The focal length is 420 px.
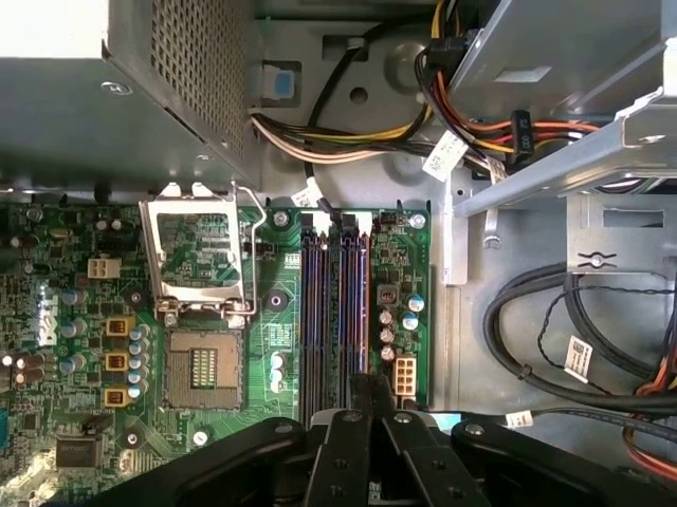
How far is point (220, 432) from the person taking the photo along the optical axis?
0.722ft

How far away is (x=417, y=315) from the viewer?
221 millimetres

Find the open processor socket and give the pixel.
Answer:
(201, 307)

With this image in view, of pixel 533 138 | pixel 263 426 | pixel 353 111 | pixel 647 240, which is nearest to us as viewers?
pixel 263 426

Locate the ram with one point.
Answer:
(360, 307)

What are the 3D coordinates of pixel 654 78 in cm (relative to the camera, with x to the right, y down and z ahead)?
(12.5, -7.2, 16.5)

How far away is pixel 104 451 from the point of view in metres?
0.22

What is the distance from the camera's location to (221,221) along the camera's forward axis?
221mm

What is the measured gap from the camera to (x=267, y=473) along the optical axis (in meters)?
0.10

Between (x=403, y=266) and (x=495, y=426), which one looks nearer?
(x=495, y=426)

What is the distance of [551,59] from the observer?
0.501 ft

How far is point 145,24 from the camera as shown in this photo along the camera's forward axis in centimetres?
9.4

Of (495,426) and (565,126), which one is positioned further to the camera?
(565,126)

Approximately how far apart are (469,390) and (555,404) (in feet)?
0.16

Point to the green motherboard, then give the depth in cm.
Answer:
(63, 316), 22.0 cm

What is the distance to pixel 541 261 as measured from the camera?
23.4 cm

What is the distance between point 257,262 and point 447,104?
121 mm

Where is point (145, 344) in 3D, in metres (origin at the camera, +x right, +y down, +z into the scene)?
(-0.102, 0.045, 0.218)

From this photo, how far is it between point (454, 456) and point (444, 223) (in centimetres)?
15.6

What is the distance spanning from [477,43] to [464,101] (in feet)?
0.14
